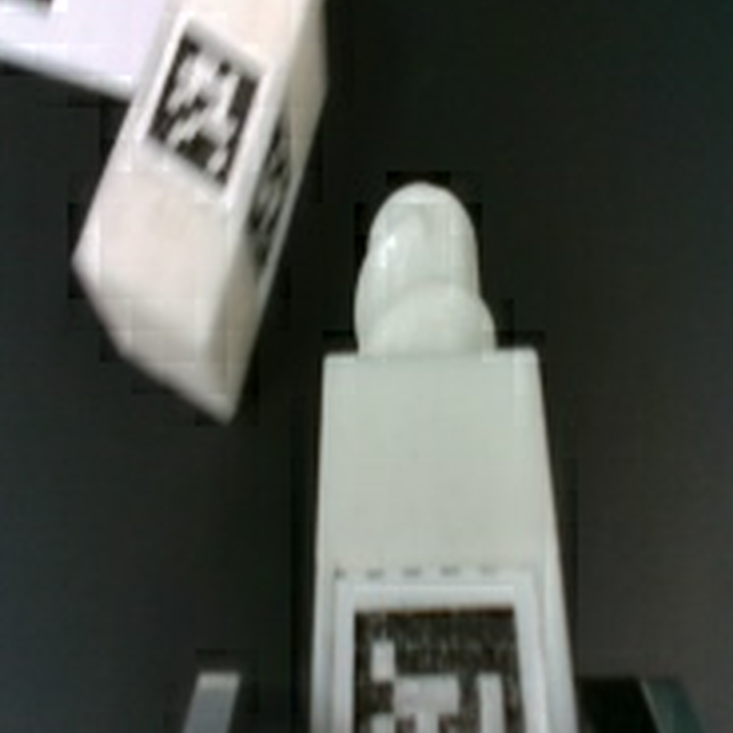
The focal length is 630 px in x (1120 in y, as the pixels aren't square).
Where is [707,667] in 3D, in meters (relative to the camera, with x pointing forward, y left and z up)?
(0.149, -0.082, -0.041)

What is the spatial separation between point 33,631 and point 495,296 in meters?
0.121

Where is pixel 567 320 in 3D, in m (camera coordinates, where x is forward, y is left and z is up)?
(0.165, -0.053, 0.007)

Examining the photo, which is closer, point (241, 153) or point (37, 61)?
point (241, 153)

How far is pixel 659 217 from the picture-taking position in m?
0.172

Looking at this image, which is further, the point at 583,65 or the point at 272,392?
the point at 583,65

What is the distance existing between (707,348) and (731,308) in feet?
0.034

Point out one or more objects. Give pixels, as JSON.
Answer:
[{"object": "leg", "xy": [436, 507]}]

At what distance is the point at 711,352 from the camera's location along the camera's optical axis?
0.164m

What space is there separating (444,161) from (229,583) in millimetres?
85

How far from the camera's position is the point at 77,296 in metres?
0.165

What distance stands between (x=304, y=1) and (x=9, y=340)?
8.8 centimetres

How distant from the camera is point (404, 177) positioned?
0.566 ft

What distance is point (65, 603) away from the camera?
150 millimetres

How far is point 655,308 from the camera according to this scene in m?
0.166

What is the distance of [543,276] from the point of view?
0.550 feet

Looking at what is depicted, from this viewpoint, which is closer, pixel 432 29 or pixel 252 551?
pixel 252 551

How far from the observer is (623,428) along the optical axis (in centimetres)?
16.0
